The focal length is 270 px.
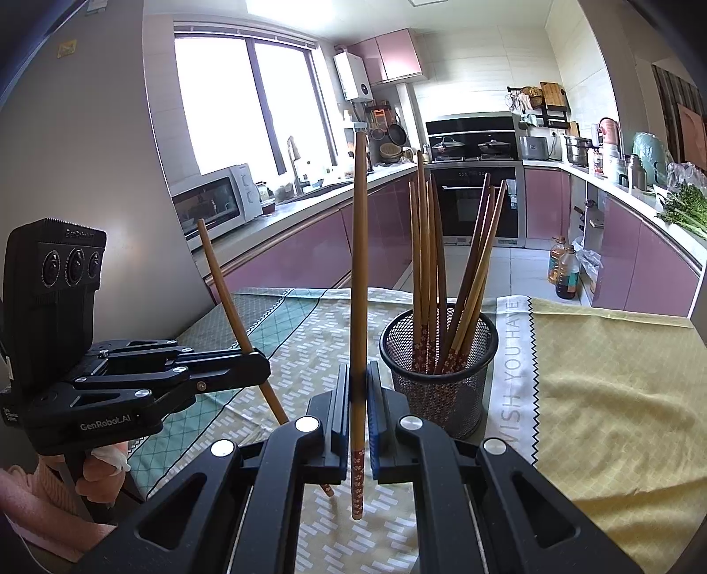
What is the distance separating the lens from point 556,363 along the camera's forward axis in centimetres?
23.5

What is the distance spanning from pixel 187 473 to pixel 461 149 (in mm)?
2687

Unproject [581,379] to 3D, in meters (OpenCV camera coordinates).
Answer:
(0.238, 0.079, 0.202)

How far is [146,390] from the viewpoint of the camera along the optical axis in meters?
0.084

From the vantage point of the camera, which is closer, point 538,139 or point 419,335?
point 419,335

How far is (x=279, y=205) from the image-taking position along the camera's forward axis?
141.2cm

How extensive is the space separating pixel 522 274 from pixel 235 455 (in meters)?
2.139

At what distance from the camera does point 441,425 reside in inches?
7.43

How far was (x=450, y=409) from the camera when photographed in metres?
0.177

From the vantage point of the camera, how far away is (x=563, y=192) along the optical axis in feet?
5.247

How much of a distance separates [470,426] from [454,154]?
2524 millimetres

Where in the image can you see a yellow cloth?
(619, 398)

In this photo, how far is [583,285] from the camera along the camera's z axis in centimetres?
126.2

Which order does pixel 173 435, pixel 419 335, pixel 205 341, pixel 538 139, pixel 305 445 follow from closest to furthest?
pixel 305 445 → pixel 419 335 → pixel 173 435 → pixel 205 341 → pixel 538 139

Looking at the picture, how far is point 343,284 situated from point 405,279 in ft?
2.867

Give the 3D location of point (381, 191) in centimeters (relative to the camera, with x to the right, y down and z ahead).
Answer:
(17.1, -70.9, 159.1)

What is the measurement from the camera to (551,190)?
1670 millimetres

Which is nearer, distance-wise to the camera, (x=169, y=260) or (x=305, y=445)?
(x=305, y=445)
